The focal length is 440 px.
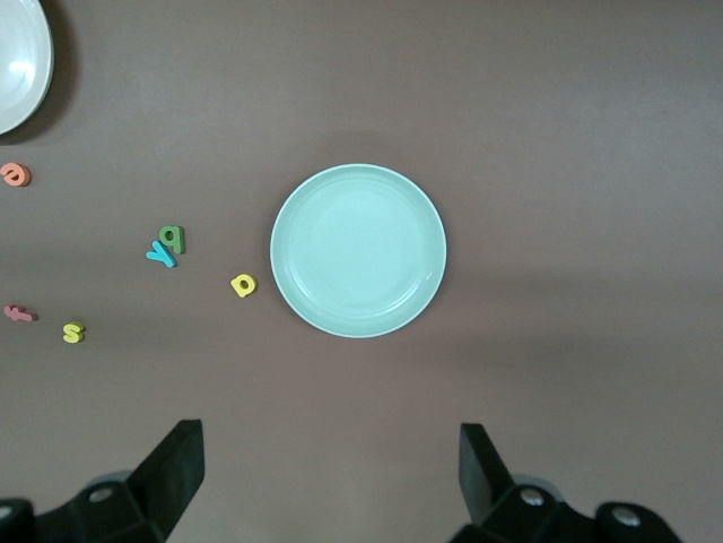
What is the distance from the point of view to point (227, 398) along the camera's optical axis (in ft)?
1.840

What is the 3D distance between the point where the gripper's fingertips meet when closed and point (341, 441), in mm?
439

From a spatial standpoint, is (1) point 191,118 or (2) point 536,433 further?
(2) point 536,433

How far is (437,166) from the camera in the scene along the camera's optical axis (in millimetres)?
498

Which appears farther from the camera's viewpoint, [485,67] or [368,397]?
[368,397]

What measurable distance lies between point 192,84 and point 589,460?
0.675 meters

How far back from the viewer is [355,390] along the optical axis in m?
0.556

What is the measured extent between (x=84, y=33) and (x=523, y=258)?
552mm

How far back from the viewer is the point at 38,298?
0.534m

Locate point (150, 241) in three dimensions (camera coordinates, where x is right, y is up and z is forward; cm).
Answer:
(-25.4, 3.8, 51.8)

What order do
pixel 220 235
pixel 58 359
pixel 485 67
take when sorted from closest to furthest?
1. pixel 485 67
2. pixel 220 235
3. pixel 58 359

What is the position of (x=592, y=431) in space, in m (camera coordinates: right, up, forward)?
(0.297, -0.206, 0.565)

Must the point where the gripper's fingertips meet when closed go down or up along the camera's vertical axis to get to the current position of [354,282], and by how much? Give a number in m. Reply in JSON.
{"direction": "up", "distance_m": 0.049}

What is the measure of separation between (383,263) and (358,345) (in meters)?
0.109

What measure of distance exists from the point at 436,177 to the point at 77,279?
1.476 feet

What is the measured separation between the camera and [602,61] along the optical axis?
1.551 feet

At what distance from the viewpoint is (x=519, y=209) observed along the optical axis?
507 mm

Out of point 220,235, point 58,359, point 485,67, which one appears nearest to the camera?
point 485,67

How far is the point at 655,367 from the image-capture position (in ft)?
1.790

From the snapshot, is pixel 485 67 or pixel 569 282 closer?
pixel 485 67

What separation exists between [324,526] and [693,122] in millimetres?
679

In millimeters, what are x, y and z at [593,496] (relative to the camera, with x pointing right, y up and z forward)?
(309, -300, 584)

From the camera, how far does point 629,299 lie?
528mm

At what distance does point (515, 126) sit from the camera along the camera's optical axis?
1.600 feet

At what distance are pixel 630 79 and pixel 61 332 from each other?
735 mm

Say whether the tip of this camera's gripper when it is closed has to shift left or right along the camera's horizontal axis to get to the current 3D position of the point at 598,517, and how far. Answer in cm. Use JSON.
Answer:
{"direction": "right", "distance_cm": 6.4}

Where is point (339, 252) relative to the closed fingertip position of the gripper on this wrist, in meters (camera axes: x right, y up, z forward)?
(-0.018, 0.084, 0.350)
